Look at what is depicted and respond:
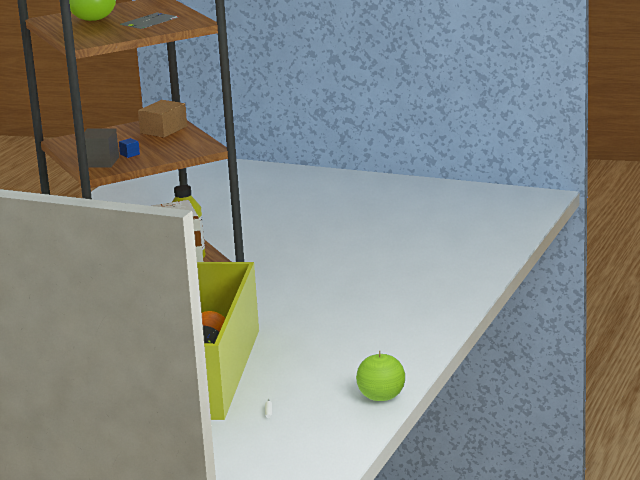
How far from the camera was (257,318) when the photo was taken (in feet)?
8.824

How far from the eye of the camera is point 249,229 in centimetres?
311.2

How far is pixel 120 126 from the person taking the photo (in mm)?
2976

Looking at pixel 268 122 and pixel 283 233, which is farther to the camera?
pixel 268 122

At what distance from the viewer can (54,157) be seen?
9.383 feet

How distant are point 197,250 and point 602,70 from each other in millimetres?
2893

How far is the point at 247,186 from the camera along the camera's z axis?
3323 millimetres

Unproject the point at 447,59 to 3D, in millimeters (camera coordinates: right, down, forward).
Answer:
(244, -345, 3206)

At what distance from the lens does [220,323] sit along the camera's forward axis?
102.54 inches

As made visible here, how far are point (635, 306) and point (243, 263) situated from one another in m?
2.000

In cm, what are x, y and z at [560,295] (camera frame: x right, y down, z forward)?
(47.3, 10.9, 329.9)

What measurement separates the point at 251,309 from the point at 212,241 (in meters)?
0.451

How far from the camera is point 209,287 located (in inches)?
105.53

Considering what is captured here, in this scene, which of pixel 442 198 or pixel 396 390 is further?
pixel 442 198

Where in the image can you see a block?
[101, 147]

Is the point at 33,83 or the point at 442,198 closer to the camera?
the point at 33,83

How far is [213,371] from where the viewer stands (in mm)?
2403

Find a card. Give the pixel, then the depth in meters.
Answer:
(149,20), 2.786 meters

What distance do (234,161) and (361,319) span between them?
0.351 metres
